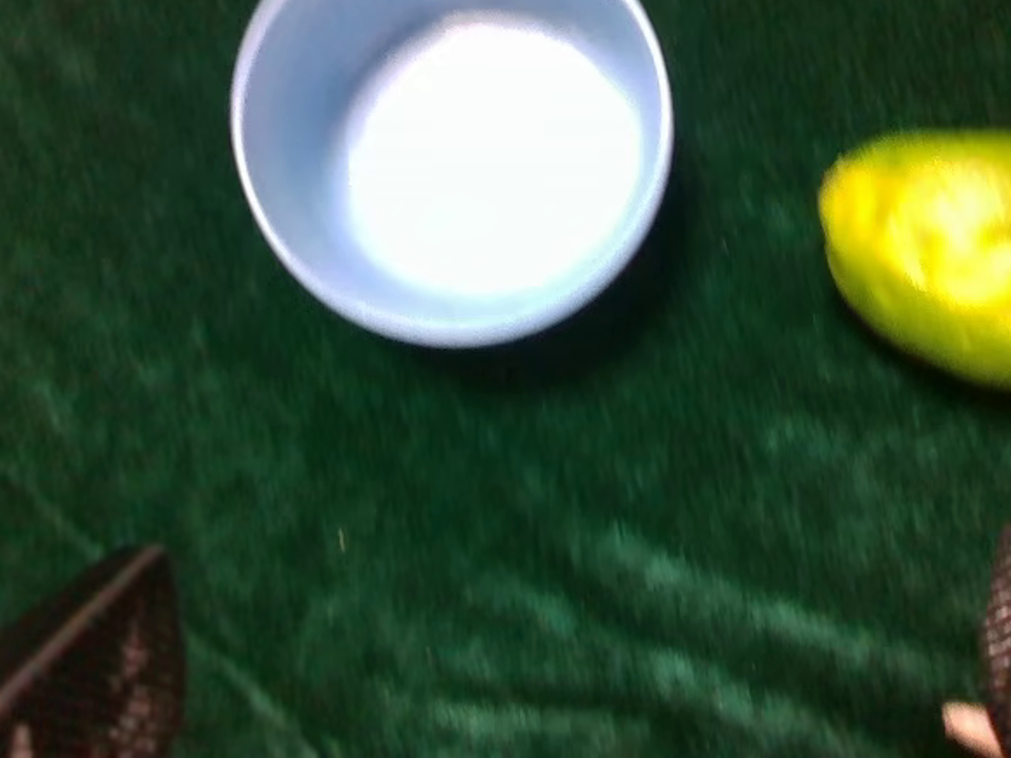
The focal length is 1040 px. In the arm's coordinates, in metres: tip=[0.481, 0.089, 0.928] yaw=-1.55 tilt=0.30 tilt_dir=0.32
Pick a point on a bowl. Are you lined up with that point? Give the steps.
Bowl: at (451, 151)
Where the gripper would land: (613, 375)
Error right in the image ≈ -0.050 m
Error up in the image ≈ 0.069 m
Image right, in the arm's axes = (cos(yaw), sin(yaw)) = (cos(-1.55), sin(-1.55)) = (0.021, -1.000)
Image up, in the arm's axes = (-sin(yaw), cos(yaw)) = (1.000, 0.021)
Move = error right · image right + error up · image up = -0.050 · (0.021, -1.000) + 0.069 · (1.000, 0.021) = (0.068, 0.051) m
New position = tip + move = (0.481, 0.089) + (0.068, 0.051) = (0.549, 0.140) m
Distance to move = √(0.068² + 0.051²) = 0.085 m
Lined up (within 0.02 m)? 0.085 ≥ 0.02, so no
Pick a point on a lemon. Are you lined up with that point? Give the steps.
Lemon: at (963, 255)
Where the gripper would land: (613, 375)
Error right in the image ≈ 0.088 m
Error up in the image ≈ 0.037 m
Image right, in the arm's axes = (cos(yaw), sin(yaw)) = (cos(-1.55), sin(-1.55)) = (0.021, -1.000)
Image up, in the arm's axes = (-sin(yaw), cos(yaw)) = (1.000, 0.021)
Move = error right · image right + error up · image up = 0.088 · (0.021, -1.000) + 0.037 · (1.000, 0.021) = (0.039, -0.087) m
New position = tip + move = (0.481, 0.089) + (0.039, -0.087) = (0.520, 0.002) m
Distance to move = √(0.039² + (-0.087)²) = 0.095 m
Lined up (within 0.02 m)? 0.095 ≥ 0.02, so no
